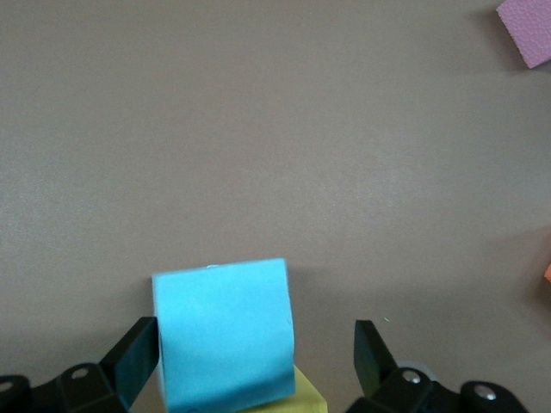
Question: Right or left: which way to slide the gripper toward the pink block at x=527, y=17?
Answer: right

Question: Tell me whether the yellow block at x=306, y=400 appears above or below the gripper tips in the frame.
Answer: below

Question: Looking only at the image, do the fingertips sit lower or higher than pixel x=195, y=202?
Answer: lower

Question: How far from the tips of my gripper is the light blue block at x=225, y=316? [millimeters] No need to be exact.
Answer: 28

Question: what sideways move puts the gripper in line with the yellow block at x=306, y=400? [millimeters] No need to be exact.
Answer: right: 23

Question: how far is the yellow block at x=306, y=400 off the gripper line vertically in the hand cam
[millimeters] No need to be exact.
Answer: down: 22

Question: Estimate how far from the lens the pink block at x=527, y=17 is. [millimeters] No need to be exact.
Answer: 264

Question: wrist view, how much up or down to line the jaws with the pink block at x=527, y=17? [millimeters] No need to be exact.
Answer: up: 206

